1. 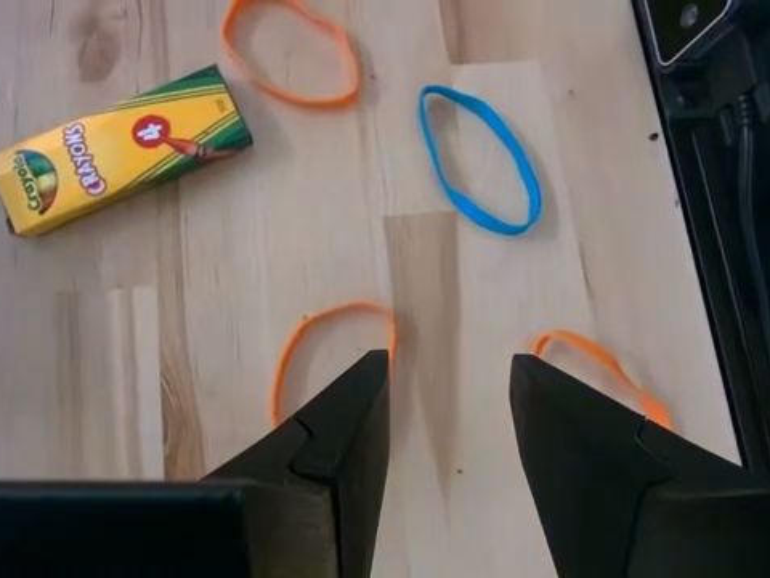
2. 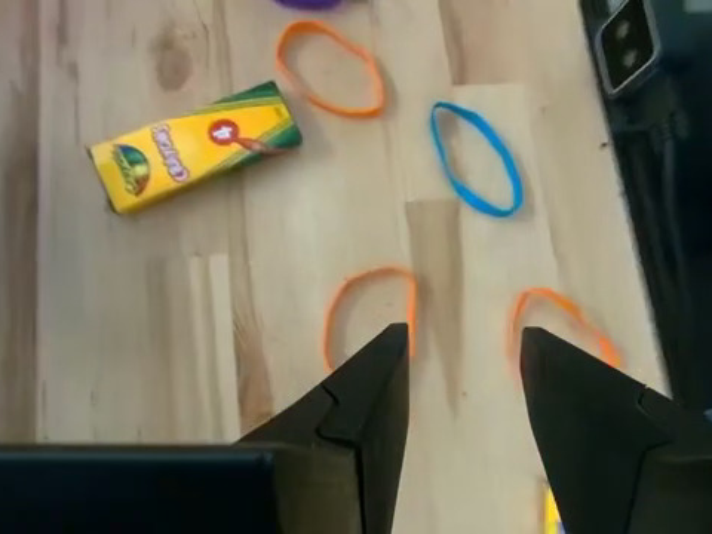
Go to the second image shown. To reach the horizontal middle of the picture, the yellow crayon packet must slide right.
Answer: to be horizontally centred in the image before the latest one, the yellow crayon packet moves right.
